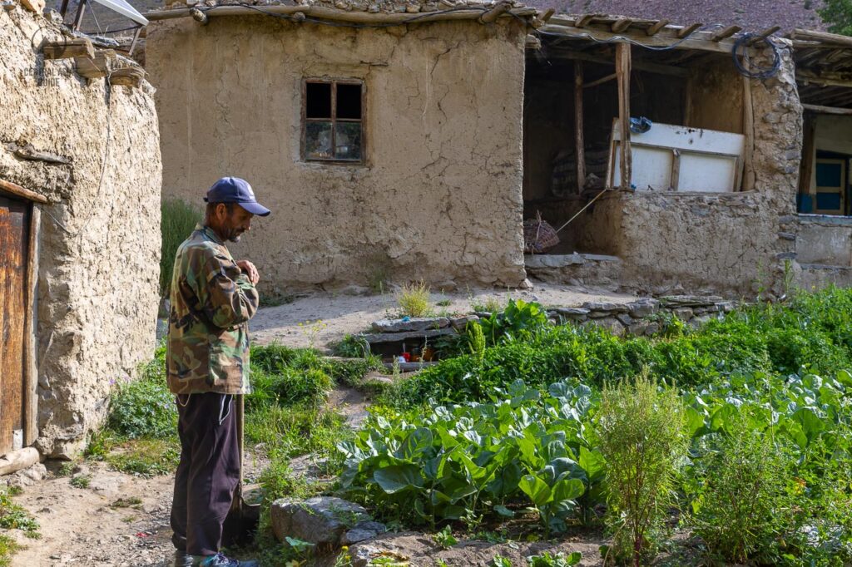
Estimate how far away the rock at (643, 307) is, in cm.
895.3
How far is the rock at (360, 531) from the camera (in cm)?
356.1
